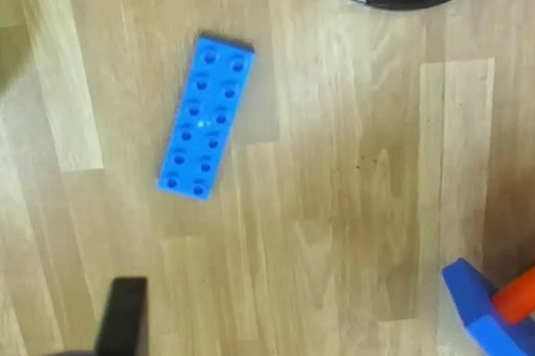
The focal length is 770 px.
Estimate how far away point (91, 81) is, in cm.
44.2
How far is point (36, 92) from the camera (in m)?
0.45
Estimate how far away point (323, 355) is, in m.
0.54
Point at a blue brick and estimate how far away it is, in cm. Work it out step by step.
Location: (206, 117)
Opposite edges: (184, 196), (228, 40)
Size in the image = √((228 − 184)² + (196 − 40)²) = 162 px
Real size ≈ 9.8 cm
Depth = focal length × real size / size in the image = 770 × 9.8 / 162 = 46.6 cm
